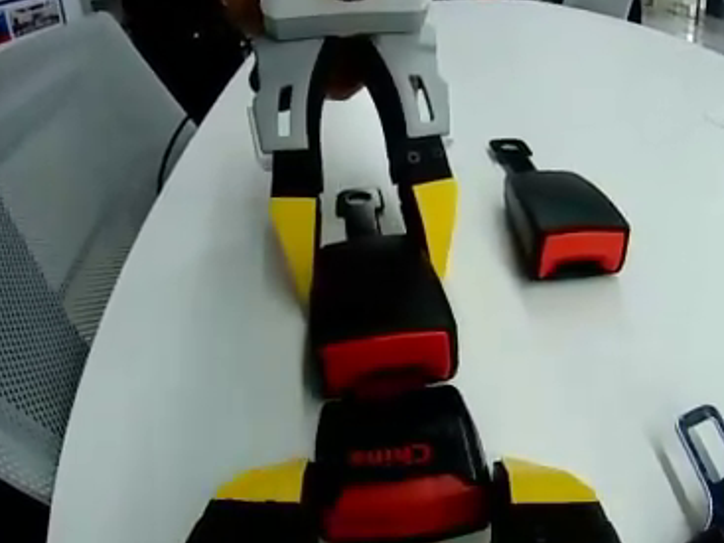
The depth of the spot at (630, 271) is 18 centimetres.
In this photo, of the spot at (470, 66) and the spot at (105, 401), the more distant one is the spot at (470, 66).
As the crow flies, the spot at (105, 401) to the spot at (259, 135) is 15 centimetres.
